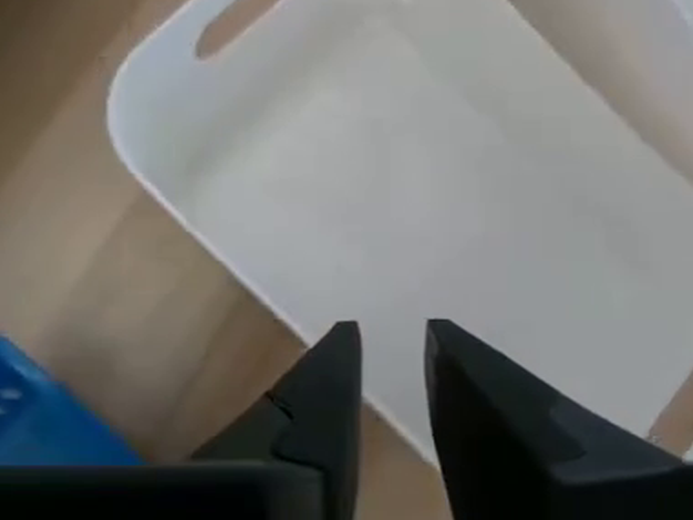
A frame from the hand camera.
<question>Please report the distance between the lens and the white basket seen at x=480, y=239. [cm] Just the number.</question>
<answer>25.1</answer>
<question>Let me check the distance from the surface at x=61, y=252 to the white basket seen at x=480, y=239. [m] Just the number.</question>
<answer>0.167</answer>
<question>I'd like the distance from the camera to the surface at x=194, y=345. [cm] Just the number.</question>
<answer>22.3</answer>
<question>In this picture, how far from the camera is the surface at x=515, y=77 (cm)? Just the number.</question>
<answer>26.5</answer>
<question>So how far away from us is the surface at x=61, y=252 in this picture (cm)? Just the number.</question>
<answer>21.8</answer>
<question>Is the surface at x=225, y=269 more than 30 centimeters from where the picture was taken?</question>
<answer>No</answer>
